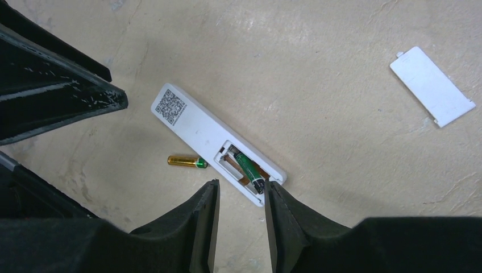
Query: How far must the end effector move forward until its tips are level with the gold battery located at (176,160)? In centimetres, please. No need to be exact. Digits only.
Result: 8
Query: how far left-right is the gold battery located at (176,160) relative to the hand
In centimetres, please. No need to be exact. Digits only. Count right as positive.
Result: -7
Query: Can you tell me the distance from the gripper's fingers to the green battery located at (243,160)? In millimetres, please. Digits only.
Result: 68
